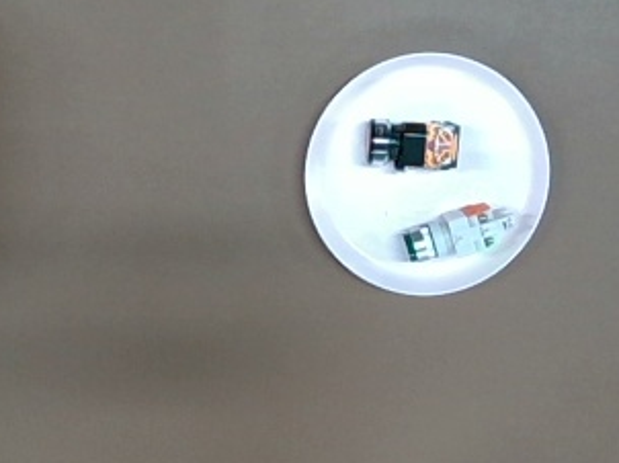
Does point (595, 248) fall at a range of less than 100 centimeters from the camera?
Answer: yes
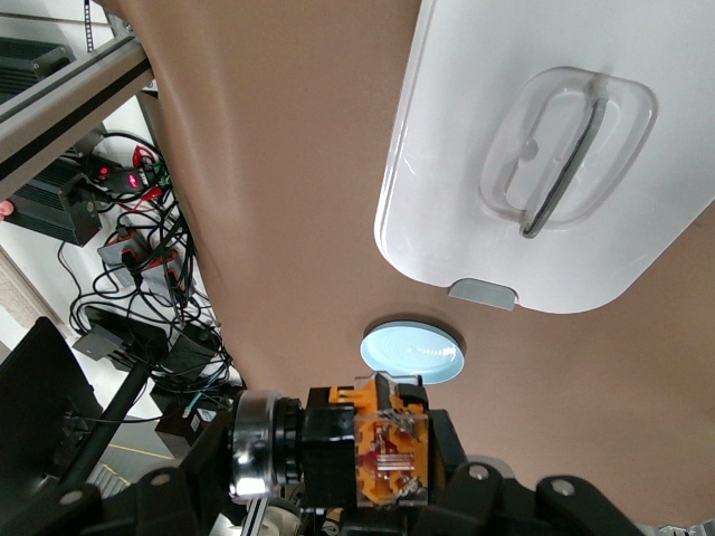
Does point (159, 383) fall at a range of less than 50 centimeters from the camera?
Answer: no
